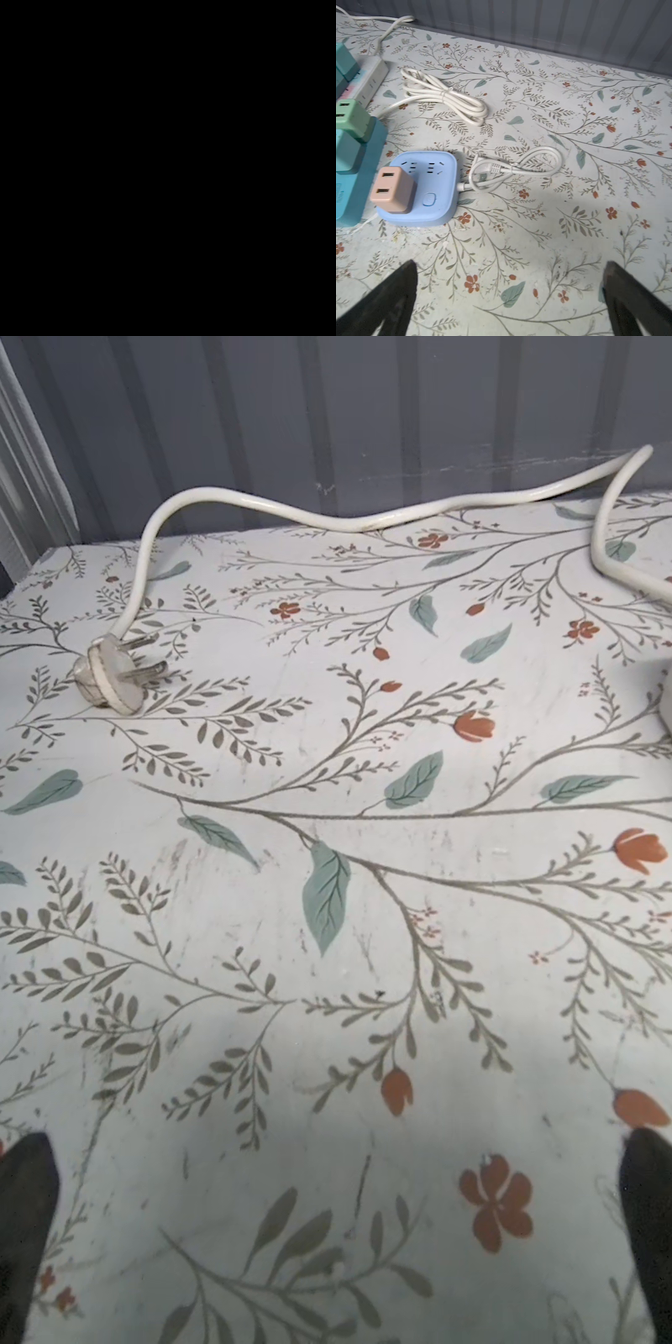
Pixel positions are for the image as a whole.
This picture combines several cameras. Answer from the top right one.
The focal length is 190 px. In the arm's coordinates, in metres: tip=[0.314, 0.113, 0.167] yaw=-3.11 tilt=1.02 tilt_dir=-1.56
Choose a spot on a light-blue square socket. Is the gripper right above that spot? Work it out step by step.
Light-blue square socket: at (438, 209)
Spot straight below the gripper: (505, 280)
Gap right in the image ≈ -0.086 m
Gap up in the image ≈ 0.074 m
Image right, in the arm's axes = (cos(yaw), sin(yaw)) = (cos(-3.11), sin(-3.11)) = (-1.000, -0.032)
Image up, in the arm's axes = (-sin(yaw), cos(yaw)) = (0.032, -1.000)
Move = gap right · image right + gap up · image up = -0.086 · (-1.000, -0.032) + 0.074 · (0.032, -1.000) = (0.088, -0.071) m
New position = tip + move = (0.314, 0.113) + (0.088, -0.071) = (0.402, 0.042) m
Length of the move = √(0.088² + (-0.071)²) = 0.113 m
Lined up (within 0.02 m)? 0.113 ≥ 0.02, so no
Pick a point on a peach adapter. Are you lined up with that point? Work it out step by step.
Peach adapter: at (392, 189)
Spot straight below the gripper: (505, 280)
Gap right in the image ≈ -0.123 m
Gap up in the image ≈ 0.080 m
Image right, in the arm's axes = (cos(yaw), sin(yaw)) = (cos(-3.11), sin(-3.11)) = (-1.000, -0.032)
Image up, in the arm's axes = (-sin(yaw), cos(yaw)) = (0.032, -1.000)
Move = gap right · image right + gap up · image up = -0.123 · (-1.000, -0.032) + 0.080 · (0.032, -1.000) = (0.126, -0.076) m
New position = tip + move = (0.314, 0.113) + (0.126, -0.076) = (0.440, 0.037) m
Length of the move = √(0.126² + (-0.076)²) = 0.147 m
Lined up (within 0.02 m)? 0.147 ≥ 0.02, so no
